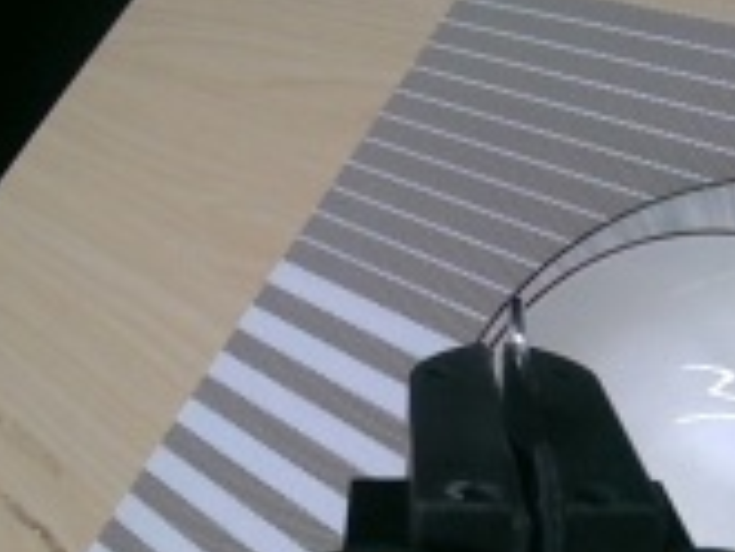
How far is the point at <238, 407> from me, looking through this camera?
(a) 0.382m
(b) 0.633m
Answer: (a)
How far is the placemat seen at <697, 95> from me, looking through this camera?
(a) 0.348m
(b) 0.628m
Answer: (a)
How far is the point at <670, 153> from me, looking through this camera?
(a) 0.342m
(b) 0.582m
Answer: (a)
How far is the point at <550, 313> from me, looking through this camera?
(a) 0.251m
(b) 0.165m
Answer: (a)
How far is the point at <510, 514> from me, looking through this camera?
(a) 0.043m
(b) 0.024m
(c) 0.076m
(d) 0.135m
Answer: (c)
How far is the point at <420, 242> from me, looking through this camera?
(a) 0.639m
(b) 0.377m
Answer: (b)
